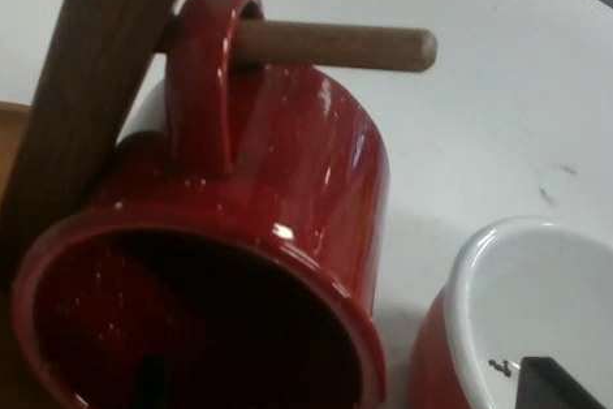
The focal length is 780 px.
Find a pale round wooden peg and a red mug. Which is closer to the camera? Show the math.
Pale round wooden peg: pixel (349, 47), depth ≈ 17.9 cm
Red mug: pixel (310, 184), depth ≈ 20.0 cm
Comparison: 17.9 < 20.0
Closer: pale round wooden peg
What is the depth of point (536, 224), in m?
0.34
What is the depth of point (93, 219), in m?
0.19
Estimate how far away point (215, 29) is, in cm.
18.5
